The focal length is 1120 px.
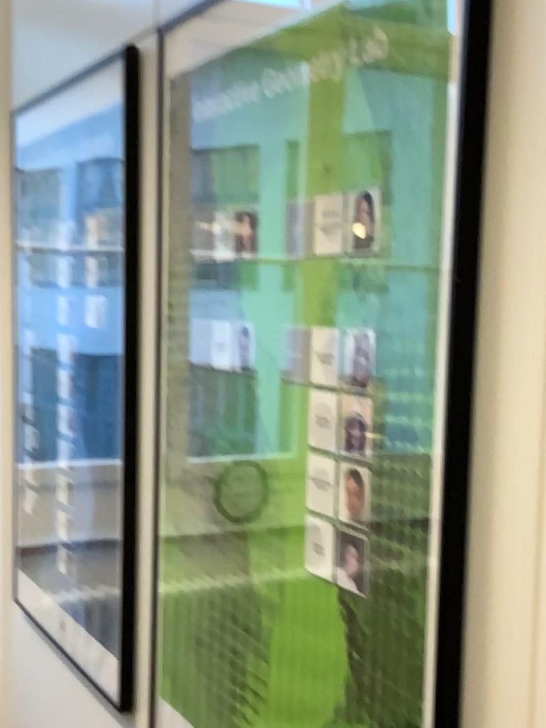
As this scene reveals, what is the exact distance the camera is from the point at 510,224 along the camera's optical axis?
1.15 m

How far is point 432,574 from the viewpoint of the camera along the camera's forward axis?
1.22 meters

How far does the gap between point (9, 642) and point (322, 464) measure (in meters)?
1.91

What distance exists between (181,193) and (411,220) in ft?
2.29

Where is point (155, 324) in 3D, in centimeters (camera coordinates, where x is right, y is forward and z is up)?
(-20, 192, 7)

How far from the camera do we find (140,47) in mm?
2059

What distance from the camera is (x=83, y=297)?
94.4 inches

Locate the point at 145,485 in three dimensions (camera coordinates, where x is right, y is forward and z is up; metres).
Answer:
(-0.22, 1.96, -0.21)

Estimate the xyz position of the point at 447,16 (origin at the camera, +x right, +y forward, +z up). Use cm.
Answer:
(19, 119, 37)

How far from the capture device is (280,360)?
1544 millimetres

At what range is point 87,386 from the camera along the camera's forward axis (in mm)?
2371

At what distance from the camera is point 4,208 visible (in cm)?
281

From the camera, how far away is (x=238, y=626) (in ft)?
5.51

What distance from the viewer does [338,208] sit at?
1.40 metres
